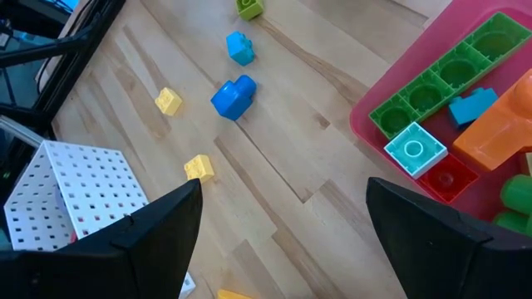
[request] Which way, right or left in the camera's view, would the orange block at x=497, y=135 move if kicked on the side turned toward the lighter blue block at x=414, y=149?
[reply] Right.
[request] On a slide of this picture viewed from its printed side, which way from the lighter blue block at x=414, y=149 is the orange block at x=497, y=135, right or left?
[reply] Right.
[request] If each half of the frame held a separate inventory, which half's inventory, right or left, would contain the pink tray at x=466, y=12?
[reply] Right.
